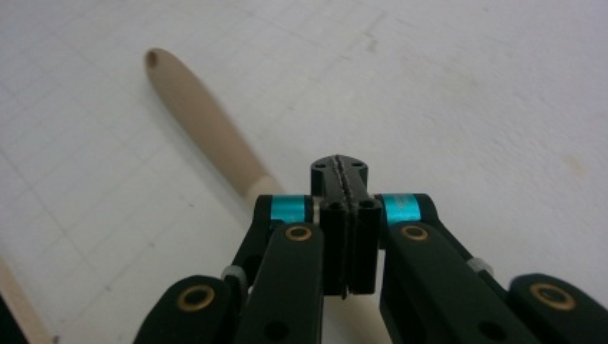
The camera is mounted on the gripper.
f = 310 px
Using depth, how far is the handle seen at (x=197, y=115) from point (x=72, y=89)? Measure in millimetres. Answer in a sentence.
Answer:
The estimated distance from point (x=72, y=89) to the handle seen at (x=197, y=115) is 97 millimetres.
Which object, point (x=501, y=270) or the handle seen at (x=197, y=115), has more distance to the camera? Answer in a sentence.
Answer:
Out of point (x=501, y=270) and the handle seen at (x=197, y=115), the one further from the camera is the handle seen at (x=197, y=115).
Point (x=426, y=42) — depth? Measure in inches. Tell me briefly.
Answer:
Point (x=426, y=42) is at a depth of 7 inches.
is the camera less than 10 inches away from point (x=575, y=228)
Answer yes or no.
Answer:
yes
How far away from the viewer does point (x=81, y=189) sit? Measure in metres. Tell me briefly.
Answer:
Measured from the camera, point (x=81, y=189) is 0.16 metres away.
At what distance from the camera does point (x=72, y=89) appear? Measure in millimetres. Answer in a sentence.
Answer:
The estimated depth of point (x=72, y=89) from the camera is 196 millimetres.
